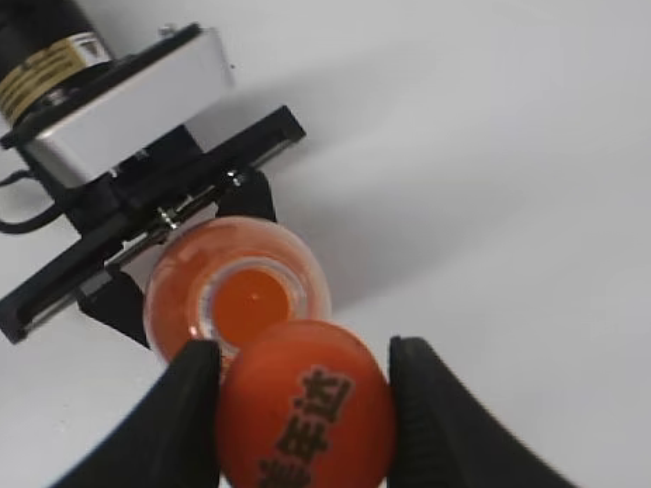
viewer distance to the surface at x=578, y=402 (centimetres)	42
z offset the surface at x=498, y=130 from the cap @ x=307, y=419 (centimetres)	33
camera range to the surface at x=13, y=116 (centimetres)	29
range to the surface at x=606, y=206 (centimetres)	43
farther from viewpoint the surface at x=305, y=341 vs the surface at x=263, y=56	surface at x=263, y=56
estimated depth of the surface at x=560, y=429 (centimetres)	42
